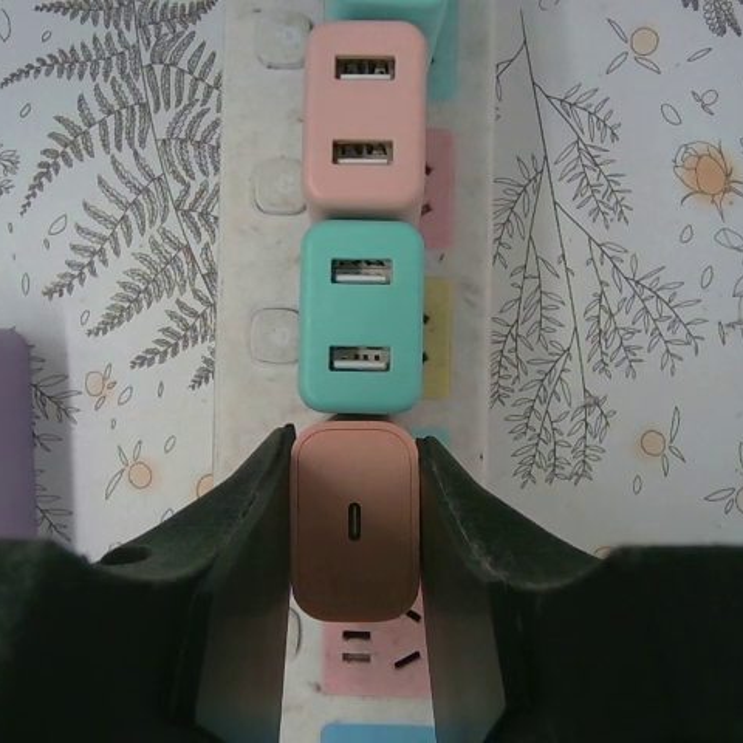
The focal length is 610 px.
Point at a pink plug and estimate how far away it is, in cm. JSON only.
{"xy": [362, 116], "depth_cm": 12.4}
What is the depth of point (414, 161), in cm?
12.3
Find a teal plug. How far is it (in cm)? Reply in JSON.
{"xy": [359, 319], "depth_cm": 12.3}
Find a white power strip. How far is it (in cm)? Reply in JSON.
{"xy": [254, 263], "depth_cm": 16.9}
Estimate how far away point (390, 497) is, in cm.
12.5
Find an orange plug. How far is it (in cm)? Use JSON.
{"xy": [356, 527], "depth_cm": 12.5}
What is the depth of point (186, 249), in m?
0.201
